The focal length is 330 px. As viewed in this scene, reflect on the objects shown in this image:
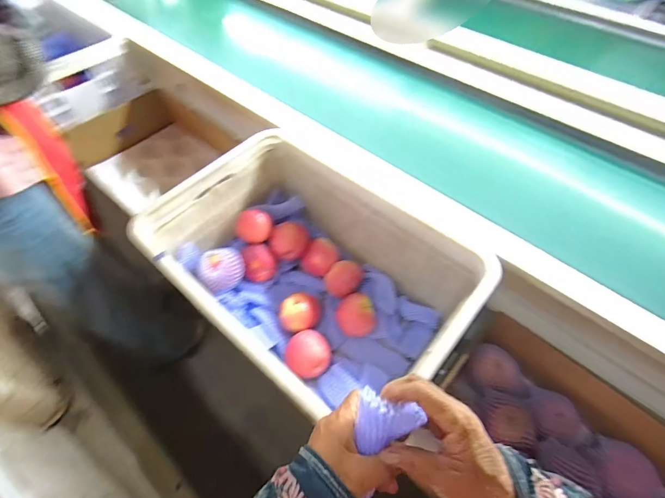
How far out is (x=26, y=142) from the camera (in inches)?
23.09

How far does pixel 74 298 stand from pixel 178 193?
17.50 inches

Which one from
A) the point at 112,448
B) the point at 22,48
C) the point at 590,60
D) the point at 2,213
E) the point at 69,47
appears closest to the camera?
the point at 22,48

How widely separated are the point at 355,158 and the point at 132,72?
0.765 metres

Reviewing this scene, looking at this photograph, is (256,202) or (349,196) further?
(256,202)

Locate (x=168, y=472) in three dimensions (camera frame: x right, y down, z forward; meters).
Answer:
(-0.434, 0.592, 0.866)

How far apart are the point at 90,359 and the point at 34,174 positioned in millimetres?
617

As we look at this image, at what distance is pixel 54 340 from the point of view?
89.0 cm

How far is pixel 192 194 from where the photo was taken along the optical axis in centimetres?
62.2

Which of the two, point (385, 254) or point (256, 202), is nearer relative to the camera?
point (385, 254)

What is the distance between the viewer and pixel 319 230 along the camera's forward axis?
815mm

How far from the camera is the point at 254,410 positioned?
135.8 centimetres

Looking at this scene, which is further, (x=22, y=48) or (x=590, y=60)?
(x=590, y=60)

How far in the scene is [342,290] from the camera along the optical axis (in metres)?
0.707

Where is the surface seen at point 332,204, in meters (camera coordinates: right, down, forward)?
(0.001, -0.096, 0.711)

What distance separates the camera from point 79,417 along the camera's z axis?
75.3cm

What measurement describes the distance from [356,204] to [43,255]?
2.134ft

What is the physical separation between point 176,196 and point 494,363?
65.9cm

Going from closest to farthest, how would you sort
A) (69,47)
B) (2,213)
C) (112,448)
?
(2,213)
(112,448)
(69,47)

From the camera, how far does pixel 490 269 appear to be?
503 millimetres

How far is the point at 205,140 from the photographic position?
3.288ft

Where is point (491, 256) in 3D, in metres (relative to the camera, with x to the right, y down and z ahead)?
(0.252, 0.012, 0.518)

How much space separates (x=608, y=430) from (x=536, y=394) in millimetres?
136
